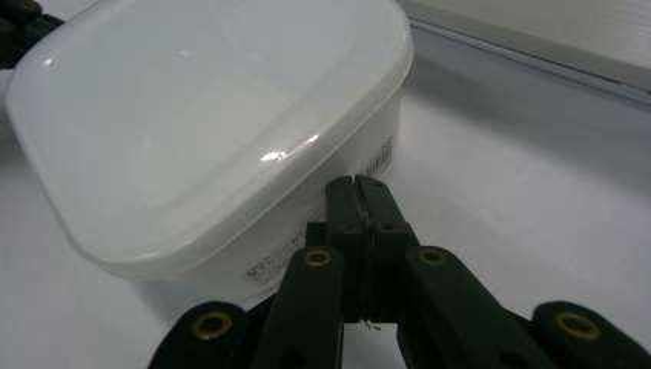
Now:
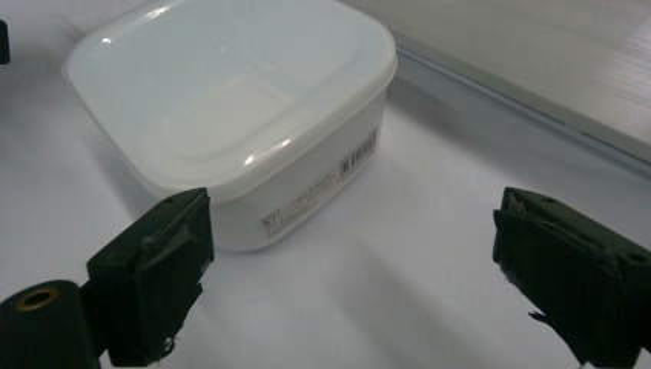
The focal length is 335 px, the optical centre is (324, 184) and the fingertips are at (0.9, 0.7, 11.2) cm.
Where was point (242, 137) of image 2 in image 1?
[224, 161]
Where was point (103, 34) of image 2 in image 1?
[44, 53]
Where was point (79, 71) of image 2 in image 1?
[20, 103]
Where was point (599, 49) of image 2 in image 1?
out of view
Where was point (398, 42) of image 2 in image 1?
[411, 15]
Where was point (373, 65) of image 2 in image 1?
[385, 51]
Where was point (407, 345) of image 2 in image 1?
out of view
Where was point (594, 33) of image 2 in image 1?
out of view
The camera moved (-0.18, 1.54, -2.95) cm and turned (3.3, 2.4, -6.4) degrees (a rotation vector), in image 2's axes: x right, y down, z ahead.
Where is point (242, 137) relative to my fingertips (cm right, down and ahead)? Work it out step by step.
Match in image 1: (224, 161)
Lens distortion: small
With the camera's turn undone = (224, 161) rotated by (-3.3, -2.4, 6.4) degrees = (211, 168)
Parallax in x = 211 - 242 = -31 px
Pixels from centre = 211 - 324 = -113 px
Depth = (focal length * move right - pixels from centre * move ahead) / parallax = (335 * (-0.18) - (-113) * (-2.95)) / (-31) = (-60.3 - 333.35) / (-31) = -393.65 / (-31) = 12.7 cm
Right of the camera = (x - centre x) * depth / focal length = (242 - 324) * 12.7 / 335 = -3.1 cm
Down from the camera = (y - centre y) * depth / focal length = (137 - 184) * 12.7 / 335 = -1.8 cm
From the fingertips = (right, down, depth) - fingertips = (-3.1, -1.8, 12.7) - (0.9, 0.7, 11.2) = (-4.0, -2.5, 1.5) cm
Between the fingers? no
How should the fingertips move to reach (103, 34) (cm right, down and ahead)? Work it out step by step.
Match in image 1: (44, 53)
Lens distortion: small
With the camera's turn undone = (44, 53) rotated by (-3.3, -2.4, 6.4) degrees = (42, 39)
Parallax in x = 42 - 103 = -61 px
Pixels from centre = 42 - 324 = -282 px
Depth = (focal length * move right - pixels from centre * move ahead) / parallax = (335 * (-0.18) - (-282) * (-2.95)) / (-61) = (-60.3 - 831.9) / (-61) = -892.2 / (-61) = 14.6 cm
Right of the camera ~ -9.8 cm
Down from the camera ~ -6.6 cm
From the fingertips = (right, down, depth) - fingertips = (-9.8, -6.6, 14.6) - (0.9, 0.7, 11.2) = (-10.7, -7.3, 3.4) cm
Between the fingers? no
